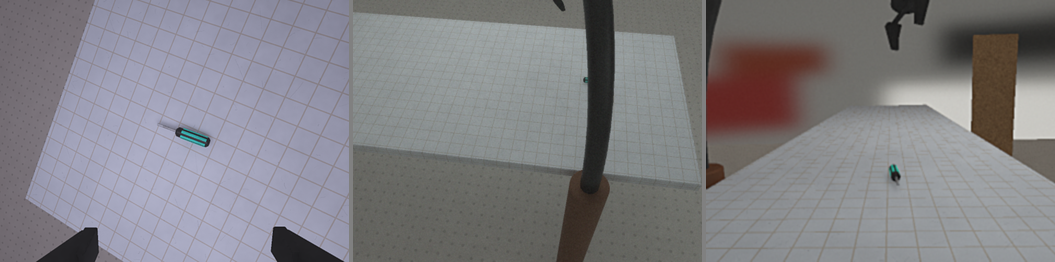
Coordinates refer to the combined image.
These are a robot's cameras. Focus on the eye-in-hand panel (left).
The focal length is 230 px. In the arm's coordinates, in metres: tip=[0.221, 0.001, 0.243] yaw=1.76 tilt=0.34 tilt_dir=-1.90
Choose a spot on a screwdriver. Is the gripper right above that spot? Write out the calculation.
Screwdriver: pixel (189, 136)
Where the gripper would land: (219, 166)
Error right in the picture ≈ -0.044 m
Error up in the picture ≈ 0.046 m
Picture right, in the arm's axes = (cos(yaw), sin(yaw)) = (cos(1.76), sin(1.76)) = (-0.188, 0.982)
Picture up, in the arm's axes = (-sin(yaw), cos(yaw)) = (-0.982, -0.188)
Move = error right * picture right + error up * picture up = -0.044 * (-0.188, 0.982) + 0.046 * (-0.982, -0.188) = (-0.037, -0.052) m
New position = tip + move = (0.221, 0.001) + (-0.037, -0.052) = (0.184, -0.051) m
Length of the move = sqrt((-0.037)^2 + (-0.052)^2) = 0.064 m
Lined up (within 0.02 m)? 0.064 >= 0.02, so no
